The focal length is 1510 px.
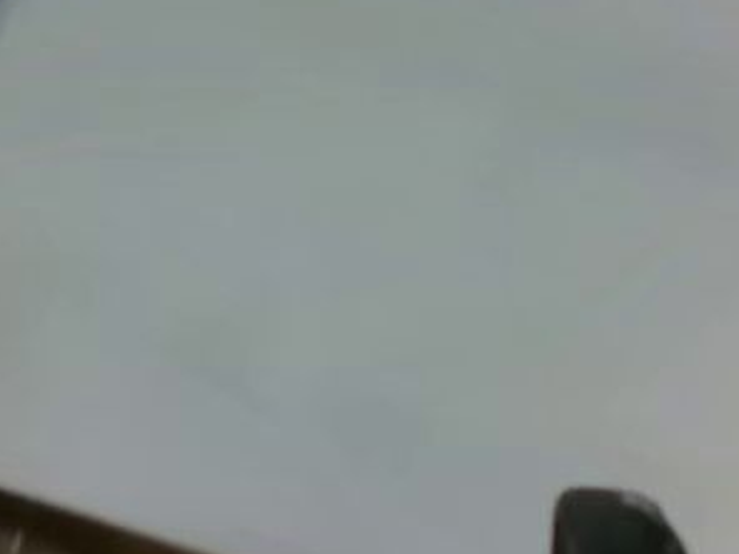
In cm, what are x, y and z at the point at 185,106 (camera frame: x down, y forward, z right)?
(-5.6, 49.4, -6.0)

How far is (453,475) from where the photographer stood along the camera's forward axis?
48.2cm

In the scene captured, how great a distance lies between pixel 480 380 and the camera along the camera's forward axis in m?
0.488

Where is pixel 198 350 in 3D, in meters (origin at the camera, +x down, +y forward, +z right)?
(0.023, 0.479, -0.054)

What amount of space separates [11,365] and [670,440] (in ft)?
0.682

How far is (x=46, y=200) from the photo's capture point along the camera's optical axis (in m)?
0.482

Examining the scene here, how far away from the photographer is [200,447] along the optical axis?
47.4 centimetres

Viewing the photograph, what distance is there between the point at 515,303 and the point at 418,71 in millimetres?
83

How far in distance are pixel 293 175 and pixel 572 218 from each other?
0.302 ft

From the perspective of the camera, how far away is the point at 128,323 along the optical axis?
47.8cm

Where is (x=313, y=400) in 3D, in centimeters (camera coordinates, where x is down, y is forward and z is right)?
(3.9, 48.1, -1.8)

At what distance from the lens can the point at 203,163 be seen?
0.491 m

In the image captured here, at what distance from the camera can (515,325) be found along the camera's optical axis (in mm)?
493

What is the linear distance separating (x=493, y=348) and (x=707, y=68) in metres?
0.121

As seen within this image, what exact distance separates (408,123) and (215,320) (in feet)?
0.300

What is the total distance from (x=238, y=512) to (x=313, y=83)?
0.141 meters

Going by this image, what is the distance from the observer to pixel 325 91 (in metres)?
0.500

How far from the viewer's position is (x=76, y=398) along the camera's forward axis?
0.471m
